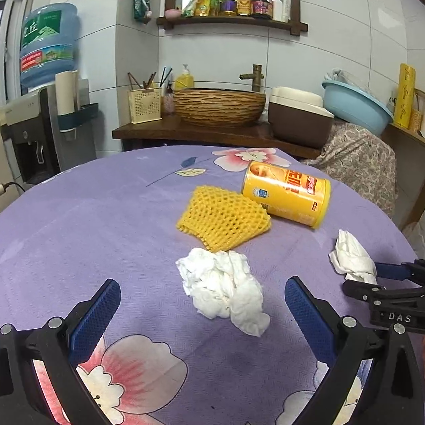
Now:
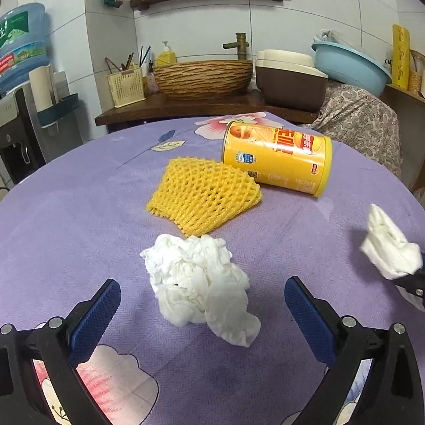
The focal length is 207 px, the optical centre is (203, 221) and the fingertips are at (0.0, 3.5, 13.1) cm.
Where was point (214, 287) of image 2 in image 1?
[238, 290]
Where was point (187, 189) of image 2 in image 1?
[213, 213]
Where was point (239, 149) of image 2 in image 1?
[256, 185]
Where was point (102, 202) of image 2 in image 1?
[135, 215]
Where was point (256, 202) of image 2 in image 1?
[266, 229]
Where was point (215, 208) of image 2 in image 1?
[235, 231]
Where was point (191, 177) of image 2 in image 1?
[216, 204]
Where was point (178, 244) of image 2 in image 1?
[211, 256]
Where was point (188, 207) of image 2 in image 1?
[214, 228]
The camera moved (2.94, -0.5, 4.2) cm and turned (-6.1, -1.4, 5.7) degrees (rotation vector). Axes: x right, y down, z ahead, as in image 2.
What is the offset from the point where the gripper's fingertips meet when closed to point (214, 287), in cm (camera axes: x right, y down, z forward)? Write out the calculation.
Same point in image 1: (238, 290)
Lens distortion: small
With the camera's turn undone = (238, 290) rotated by (6.1, 1.4, -5.7) degrees = (248, 263)
Shift in x = 248 - 214 = 34 px
Pixels from centre = 248 - 203 = 45 px
Depth = (focal length * move right - pixels from centre * move ahead) / shift = (207 * 2.94 - 45 * 4.2) / 34 = (608.58 - 189) / 34 = 419.58 / 34 = 12.3 cm
Right of the camera ~ 0.7 cm
Down from the camera ~ 4.1 cm
Offset = (right, down, depth) - fingertips = (0.7, 4.1, 12.3) - (0.0, 3.5, 13.1) = (0.7, 0.6, -0.8) cm
Between the fingers? yes
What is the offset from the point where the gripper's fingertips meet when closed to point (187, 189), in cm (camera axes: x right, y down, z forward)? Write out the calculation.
Same point in image 1: (213, 213)
Lens distortion: small
With the camera's turn undone = (213, 213) rotated by (6.1, 1.4, -5.7) degrees = (216, 190)
Shift in x = 216 - 187 = 29 px
Pixels from centre = 216 - 203 = 13 px
Depth = (focal length * move right - pixels from centre * move ahead) / shift = (207 * 2.94 - 13 * 4.2) / 29 = (608.58 - 54.6) / 29 = 553.98 / 29 = 19.1 cm
Right of the camera = (x - centre x) * depth / focal length = (187 - 203) * 19.1 / 207 = -1.5 cm
Down from the camera = (y - centre y) * depth / focal length = (189 - 221) * 19.1 / 207 = -3.0 cm
Offset = (right, down, depth) - fingertips = (-1.5, -3.0, 19.1) - (0.0, 3.5, 13.1) = (-1.5, -6.5, 6.0) cm
Between the fingers? no
